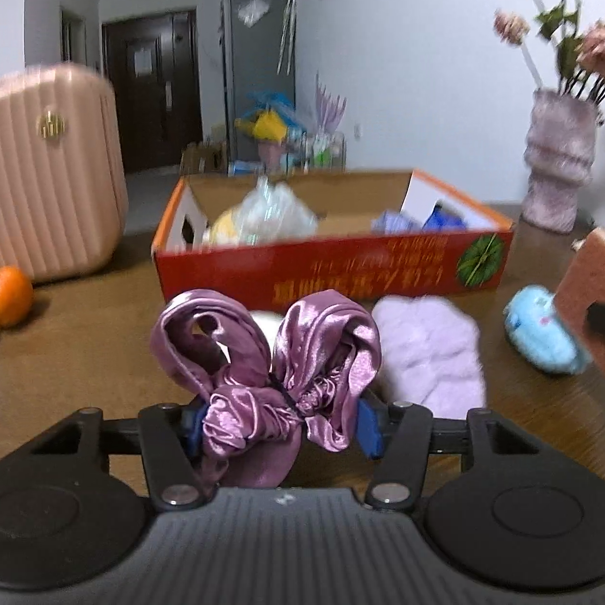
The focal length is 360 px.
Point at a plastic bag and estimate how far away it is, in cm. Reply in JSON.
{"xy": [274, 210], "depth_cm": 26.1}
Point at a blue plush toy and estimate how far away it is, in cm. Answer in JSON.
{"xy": [540, 330], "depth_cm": 23.0}
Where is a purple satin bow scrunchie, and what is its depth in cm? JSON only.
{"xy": [265, 354], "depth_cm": 12.9}
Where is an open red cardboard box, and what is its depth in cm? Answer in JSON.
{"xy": [337, 272], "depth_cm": 29.2}
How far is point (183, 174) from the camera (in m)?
3.853
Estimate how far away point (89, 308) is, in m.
0.324
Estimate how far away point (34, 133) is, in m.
0.269
